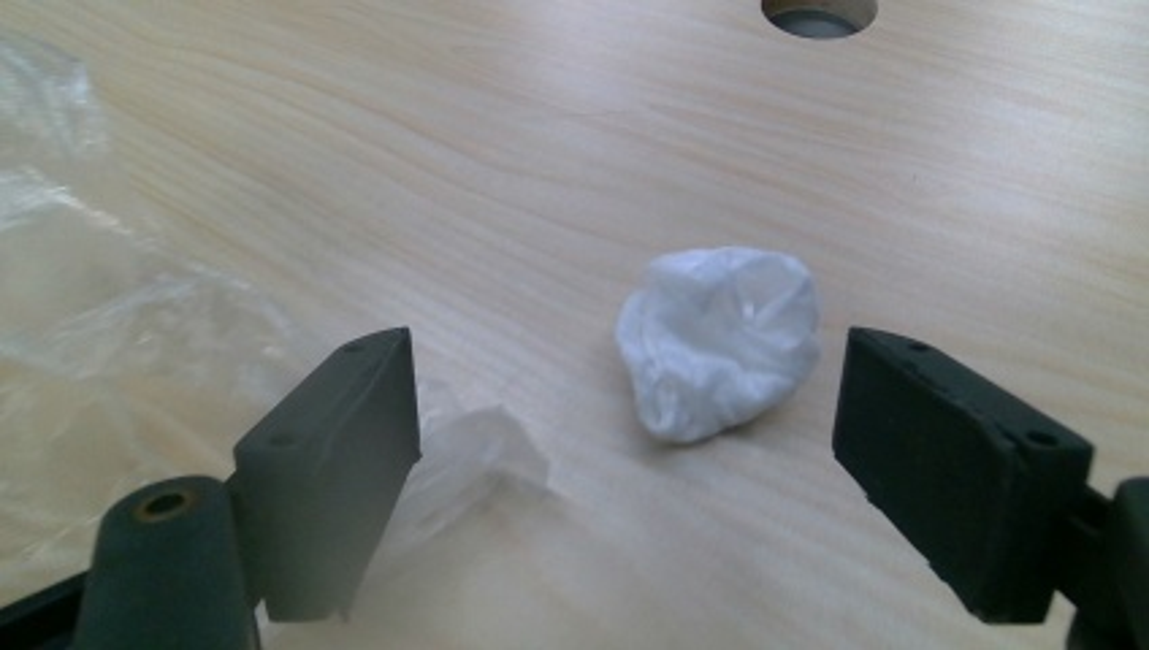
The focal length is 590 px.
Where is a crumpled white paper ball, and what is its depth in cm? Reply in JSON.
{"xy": [719, 342], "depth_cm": 15.9}
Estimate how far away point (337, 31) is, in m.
0.285
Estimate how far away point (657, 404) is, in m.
0.158
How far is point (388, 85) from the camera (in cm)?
26.0
